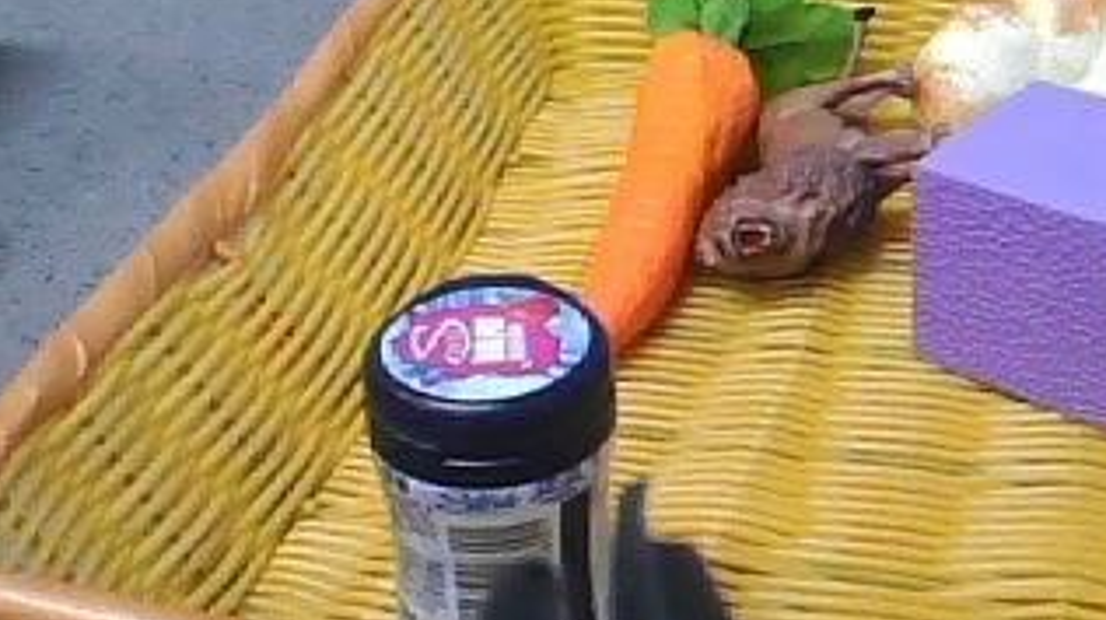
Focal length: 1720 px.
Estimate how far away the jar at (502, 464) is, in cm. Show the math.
Physical span ≈ 4.3 cm
Opposite edges: (379, 464), (607, 464)
Span in pixels = 607 - 379 = 228 px
Depth = focal length * physical span / span in pixels = 1720 * 4.3 / 228 = 32.4 cm
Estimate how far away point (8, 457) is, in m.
0.341
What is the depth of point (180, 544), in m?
0.371
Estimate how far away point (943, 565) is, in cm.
39.1
